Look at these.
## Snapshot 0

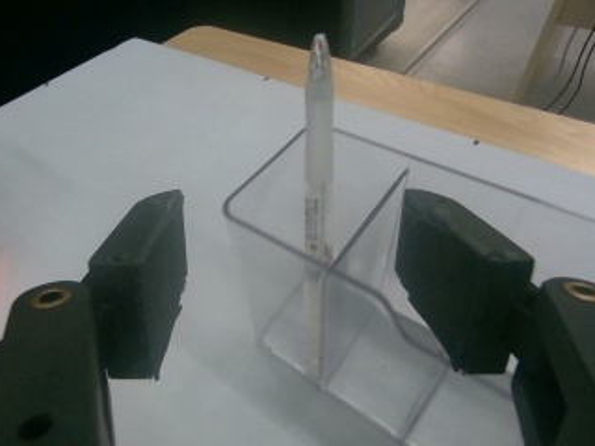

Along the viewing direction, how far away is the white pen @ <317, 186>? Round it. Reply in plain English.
The distance between the lens and the white pen @ <317, 186> is 16 cm.
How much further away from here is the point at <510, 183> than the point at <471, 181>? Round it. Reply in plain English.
The distance from the camera to the point at <510, 183> minus the distance to the point at <471, 181> comes out to 15 cm.
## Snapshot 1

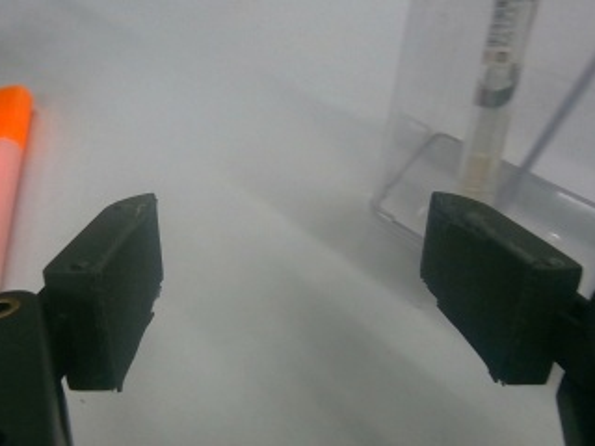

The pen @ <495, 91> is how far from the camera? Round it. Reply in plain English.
The pen @ <495, 91> lies at roughly 13 cm from the camera.
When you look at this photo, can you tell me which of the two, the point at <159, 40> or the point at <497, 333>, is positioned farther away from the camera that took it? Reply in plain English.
Of the point at <159, 40> and the point at <497, 333>, the one farther from the camera is the point at <159, 40>.
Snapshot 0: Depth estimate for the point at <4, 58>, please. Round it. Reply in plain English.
The estimated depth of the point at <4, 58> from the camera is 75 cm.
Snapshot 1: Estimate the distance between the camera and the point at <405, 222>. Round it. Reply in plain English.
Along the camera's viewing axis, the point at <405, 222> is 17 cm out.
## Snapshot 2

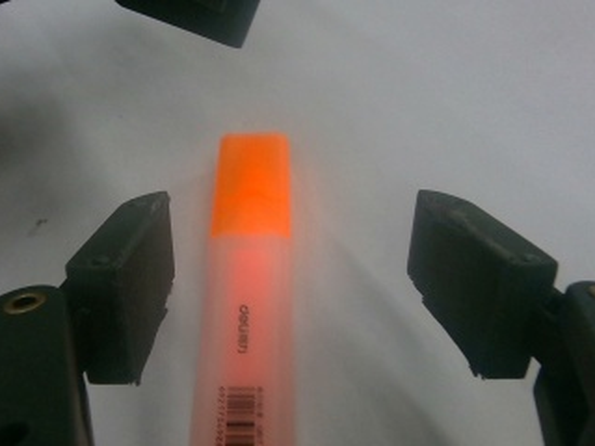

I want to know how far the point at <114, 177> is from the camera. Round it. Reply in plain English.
Measured from the camera, the point at <114, 177> is 14 cm away.
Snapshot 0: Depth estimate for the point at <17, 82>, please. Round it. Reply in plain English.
The camera depth at the point at <17, 82> is 80 cm.
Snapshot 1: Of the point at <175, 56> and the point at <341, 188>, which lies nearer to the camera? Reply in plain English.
Looking at the point at <175, 56> and the point at <341, 188>, the camera sits closer to the point at <341, 188>.
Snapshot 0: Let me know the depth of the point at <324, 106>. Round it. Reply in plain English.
The point at <324, 106> lies at roughly 16 cm from the camera.
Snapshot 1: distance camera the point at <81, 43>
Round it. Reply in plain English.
The point at <81, 43> appears at a camera distance of 24 cm.
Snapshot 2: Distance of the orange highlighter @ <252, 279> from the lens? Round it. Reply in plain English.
As far as I can tell, the orange highlighter @ <252, 279> is 11 cm from the camera.
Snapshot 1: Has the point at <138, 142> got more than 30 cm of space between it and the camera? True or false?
false
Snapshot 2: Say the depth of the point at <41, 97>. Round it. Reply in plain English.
The range from the camera to the point at <41, 97> is 17 cm.
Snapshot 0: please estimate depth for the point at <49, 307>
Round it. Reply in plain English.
The point at <49, 307> appears at a camera distance of 6 cm.
